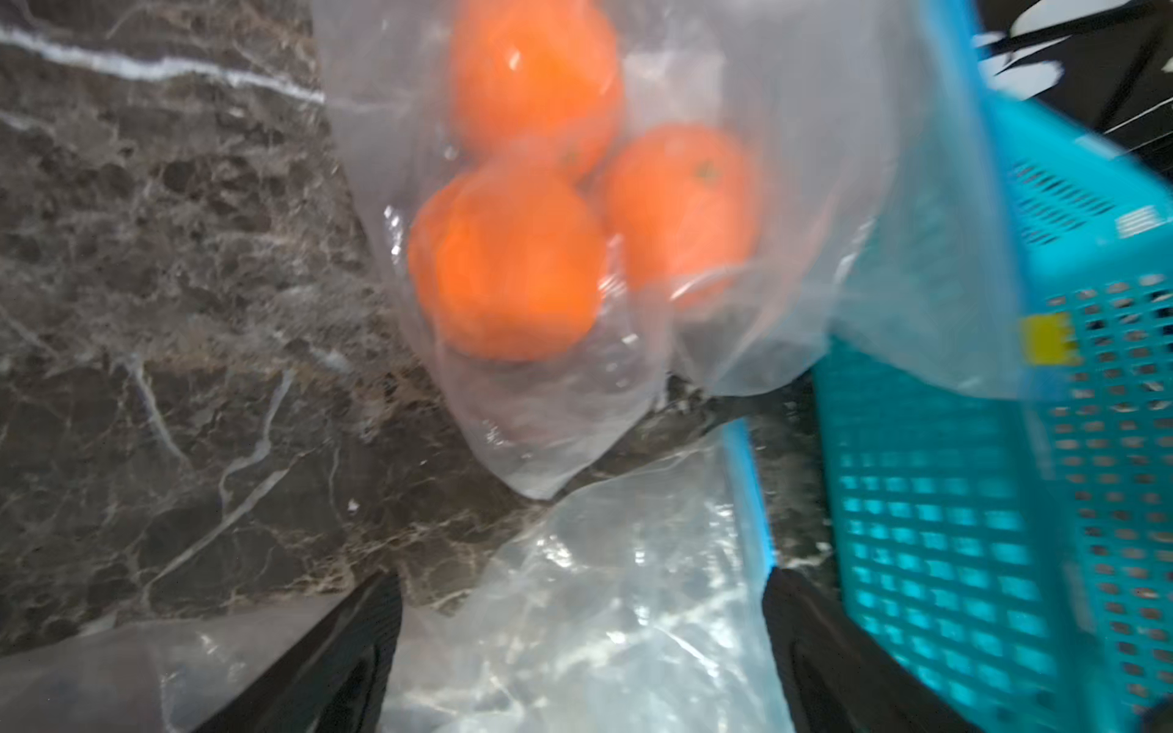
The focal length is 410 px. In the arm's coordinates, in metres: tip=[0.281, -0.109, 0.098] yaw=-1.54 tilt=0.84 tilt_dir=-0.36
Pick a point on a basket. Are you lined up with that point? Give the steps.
Basket: pixel (1004, 507)
Going straight down, the gripper lands at: (497, 544)
Offset right in the image ~ 0.156 m
Offset up in the image ~ 0.014 m
Image right, in the arm's axes = (cos(yaw), sin(yaw)) = (cos(-1.54), sin(-1.54)) = (0.031, -1.000)
Image up, in the arm's axes = (-sin(yaw), cos(yaw)) = (1.000, 0.031)
Move = offset right * image right + offset up * image up = 0.156 * (0.031, -1.000) + 0.014 * (1.000, 0.031) = (0.019, -0.156) m
Goal = tip + move = (0.281, -0.109) + (0.019, -0.156) = (0.300, -0.265) m
Distance to move = sqrt(0.019**2 + (-0.156)**2) = 0.157 m
Lined up (within 0.02 m)? 0.157 >= 0.02, so no
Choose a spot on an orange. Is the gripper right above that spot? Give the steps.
Orange: pixel (535, 74)
Going straight down, the gripper lands at: (497, 544)
Offset right in the image ~ -0.009 m (measured in the arm's xy plane; from this camera angle, the point appears right of the landing spot)
Offset up in the image ~ 0.157 m
Image right, in the arm's axes = (cos(yaw), sin(yaw)) = (cos(-1.54), sin(-1.54)) = (0.031, -1.000)
Image up, in the arm's axes = (-sin(yaw), cos(yaw)) = (1.000, 0.031)
Move = offset right * image right + offset up * image up = -0.009 * (0.031, -1.000) + 0.157 * (1.000, 0.031) = (0.157, 0.014) m
Goal = tip + move = (0.281, -0.109) + (0.157, 0.014) = (0.438, -0.095) m
Distance to move = sqrt(0.157**2 + 0.014**2) = 0.158 m
Lined up (within 0.02 m)? 0.158 >= 0.02, so no
